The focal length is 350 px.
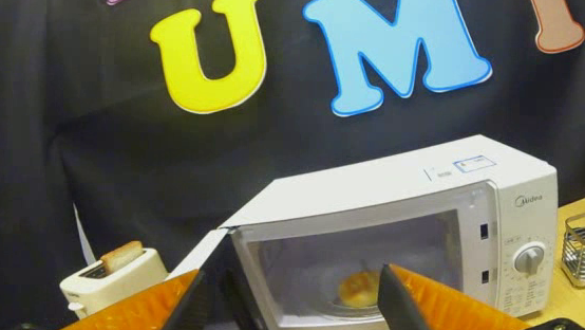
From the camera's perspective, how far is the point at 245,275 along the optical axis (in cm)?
42.0

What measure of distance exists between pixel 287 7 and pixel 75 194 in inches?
33.13

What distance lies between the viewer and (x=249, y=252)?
16.20 inches

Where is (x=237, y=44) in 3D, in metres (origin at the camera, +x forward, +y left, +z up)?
(0.744, 0.128, 0.314)

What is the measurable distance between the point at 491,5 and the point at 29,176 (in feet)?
4.041

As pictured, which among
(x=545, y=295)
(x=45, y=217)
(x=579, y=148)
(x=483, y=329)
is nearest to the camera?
(x=483, y=329)

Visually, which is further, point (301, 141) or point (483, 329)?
point (301, 141)

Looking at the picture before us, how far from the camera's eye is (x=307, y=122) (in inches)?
28.98

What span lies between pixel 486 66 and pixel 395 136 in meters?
0.258

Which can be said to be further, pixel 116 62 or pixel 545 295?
pixel 116 62

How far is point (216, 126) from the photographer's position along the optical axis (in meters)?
0.789

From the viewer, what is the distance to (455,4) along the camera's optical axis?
58.3 centimetres

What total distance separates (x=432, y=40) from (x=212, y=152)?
0.567 meters

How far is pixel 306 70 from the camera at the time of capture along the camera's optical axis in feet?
2.342

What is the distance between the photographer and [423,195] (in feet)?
1.120

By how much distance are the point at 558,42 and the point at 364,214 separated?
2.027 feet

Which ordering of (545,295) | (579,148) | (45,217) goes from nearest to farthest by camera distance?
1. (545,295)
2. (579,148)
3. (45,217)

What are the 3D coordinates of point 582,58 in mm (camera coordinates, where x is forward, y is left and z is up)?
(510, -625, 242)

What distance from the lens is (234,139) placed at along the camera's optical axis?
2.572 ft

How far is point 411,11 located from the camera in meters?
0.616

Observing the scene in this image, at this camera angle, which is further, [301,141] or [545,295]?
[301,141]

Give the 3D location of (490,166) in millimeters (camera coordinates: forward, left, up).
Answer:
(361, -233, -7)

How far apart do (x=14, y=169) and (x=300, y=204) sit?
80.6 cm
